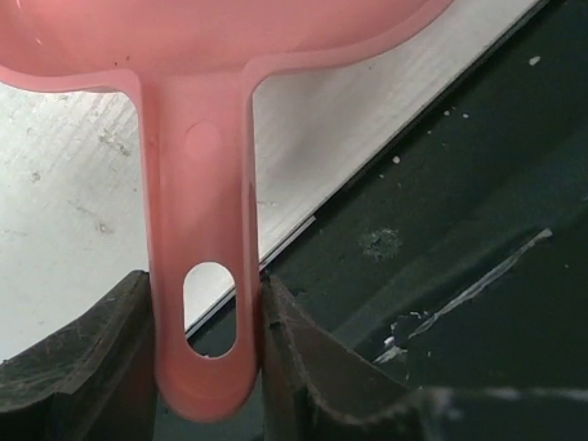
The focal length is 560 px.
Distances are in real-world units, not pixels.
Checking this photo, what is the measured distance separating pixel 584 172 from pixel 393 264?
77 millimetres

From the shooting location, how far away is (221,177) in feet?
0.431

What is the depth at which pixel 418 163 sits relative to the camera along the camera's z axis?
0.725 ft

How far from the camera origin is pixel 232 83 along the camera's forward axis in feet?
0.424

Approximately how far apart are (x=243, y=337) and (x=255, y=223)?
4.2cm

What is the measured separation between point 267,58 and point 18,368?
8.2 cm

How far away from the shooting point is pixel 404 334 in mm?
246

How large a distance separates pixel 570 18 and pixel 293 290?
5.62 inches

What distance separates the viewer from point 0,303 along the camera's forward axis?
250mm

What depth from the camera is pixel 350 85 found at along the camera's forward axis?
0.211 m

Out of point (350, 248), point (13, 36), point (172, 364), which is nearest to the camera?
point (172, 364)

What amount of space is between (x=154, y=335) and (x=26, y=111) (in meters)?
0.162

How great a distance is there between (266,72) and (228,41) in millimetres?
39

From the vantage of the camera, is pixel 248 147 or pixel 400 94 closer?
pixel 248 147

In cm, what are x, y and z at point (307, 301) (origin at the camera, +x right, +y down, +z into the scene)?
(0.5, 3.5, 24.3)

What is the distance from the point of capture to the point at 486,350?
0.812 feet

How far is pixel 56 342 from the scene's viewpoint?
3.46 inches

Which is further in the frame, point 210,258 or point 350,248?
point 350,248

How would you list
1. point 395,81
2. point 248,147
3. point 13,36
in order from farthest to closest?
point 395,81 > point 13,36 > point 248,147

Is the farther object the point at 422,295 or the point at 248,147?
the point at 422,295

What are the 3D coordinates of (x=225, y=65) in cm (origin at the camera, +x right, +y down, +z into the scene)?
(-2.0, -4.4, 15.6)

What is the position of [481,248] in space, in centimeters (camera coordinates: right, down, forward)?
(7.3, 1.1, 23.1)

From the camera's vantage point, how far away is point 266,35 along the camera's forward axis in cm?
15.8
